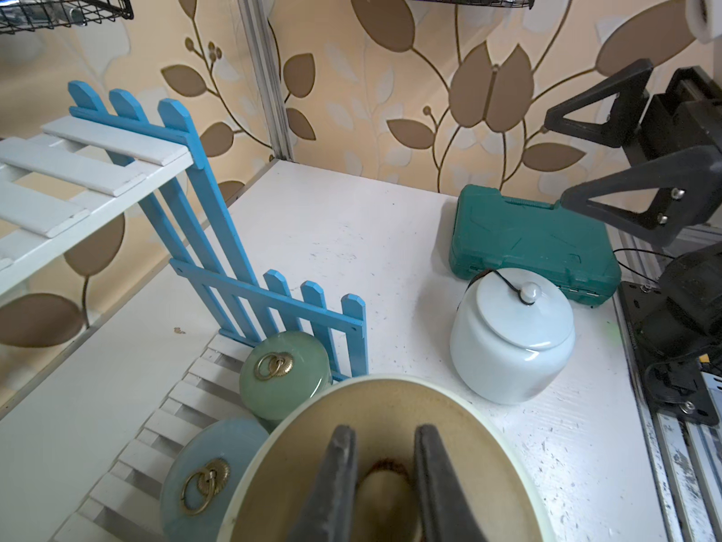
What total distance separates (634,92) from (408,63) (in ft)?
1.440

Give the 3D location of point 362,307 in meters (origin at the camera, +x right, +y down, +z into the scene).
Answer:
(0.002, 0.028, 0.251)

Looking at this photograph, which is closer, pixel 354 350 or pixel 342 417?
pixel 342 417

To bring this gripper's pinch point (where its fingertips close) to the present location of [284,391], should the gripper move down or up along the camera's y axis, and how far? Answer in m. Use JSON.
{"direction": "down", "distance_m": 0.046}

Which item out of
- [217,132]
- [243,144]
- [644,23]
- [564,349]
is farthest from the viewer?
[243,144]

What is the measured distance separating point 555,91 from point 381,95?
32.8 cm

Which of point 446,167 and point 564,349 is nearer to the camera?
point 564,349

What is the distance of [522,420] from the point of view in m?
0.337

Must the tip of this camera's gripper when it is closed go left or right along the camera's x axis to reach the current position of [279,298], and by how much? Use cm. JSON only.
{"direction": "left", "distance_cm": 8.2}

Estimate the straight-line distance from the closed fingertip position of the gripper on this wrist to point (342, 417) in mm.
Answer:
23

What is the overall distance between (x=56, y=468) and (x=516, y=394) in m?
0.483

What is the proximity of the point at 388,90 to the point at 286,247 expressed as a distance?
368 millimetres

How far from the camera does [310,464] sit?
103mm

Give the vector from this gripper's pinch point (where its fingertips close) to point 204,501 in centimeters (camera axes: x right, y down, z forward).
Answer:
(-11.3, 9.6, 12.0)

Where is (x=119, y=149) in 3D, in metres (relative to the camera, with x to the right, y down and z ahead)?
(-0.142, -0.068, 0.192)

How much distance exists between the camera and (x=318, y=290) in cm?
26.3

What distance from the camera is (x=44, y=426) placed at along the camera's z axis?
1.202 feet

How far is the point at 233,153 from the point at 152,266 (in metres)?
0.275

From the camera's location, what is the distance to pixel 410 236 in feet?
1.794

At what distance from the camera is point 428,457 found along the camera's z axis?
77 millimetres

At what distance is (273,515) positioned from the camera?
0.097 meters

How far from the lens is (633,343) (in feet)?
1.263

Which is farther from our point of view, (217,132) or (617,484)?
(217,132)

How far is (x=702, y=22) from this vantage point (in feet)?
0.521

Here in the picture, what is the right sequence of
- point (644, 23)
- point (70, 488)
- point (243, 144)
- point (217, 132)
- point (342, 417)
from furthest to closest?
point (243, 144) > point (217, 132) > point (644, 23) > point (70, 488) > point (342, 417)

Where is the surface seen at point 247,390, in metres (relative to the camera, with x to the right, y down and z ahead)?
(-0.095, 0.096, 0.269)

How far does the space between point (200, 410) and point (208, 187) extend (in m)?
0.248
